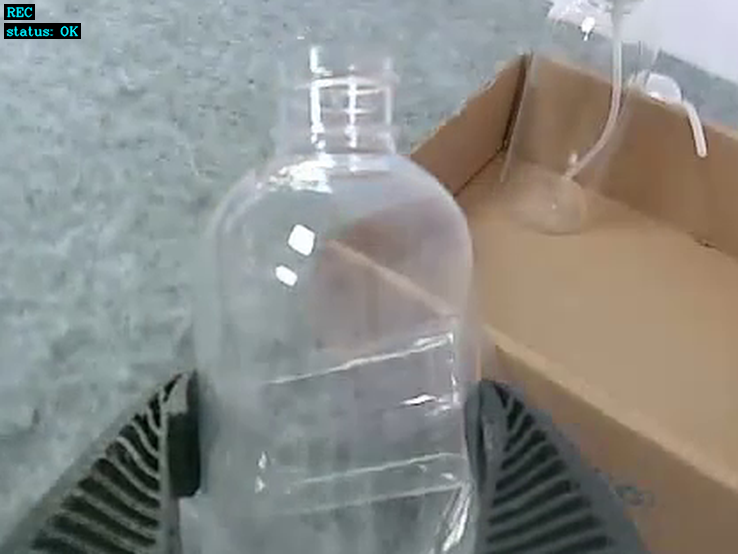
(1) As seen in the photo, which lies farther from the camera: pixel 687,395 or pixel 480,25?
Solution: Pixel 480,25.
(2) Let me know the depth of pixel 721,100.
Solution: Roughly 46.6 centimetres.
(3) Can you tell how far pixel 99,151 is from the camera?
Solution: Roughly 36.1 centimetres.
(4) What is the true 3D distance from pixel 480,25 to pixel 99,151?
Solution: Roughly 24.4 centimetres.
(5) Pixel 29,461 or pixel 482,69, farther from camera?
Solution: Pixel 482,69.
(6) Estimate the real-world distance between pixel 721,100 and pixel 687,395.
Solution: Roughly 23.0 centimetres.
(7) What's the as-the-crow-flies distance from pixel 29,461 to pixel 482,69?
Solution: Roughly 31.1 centimetres.
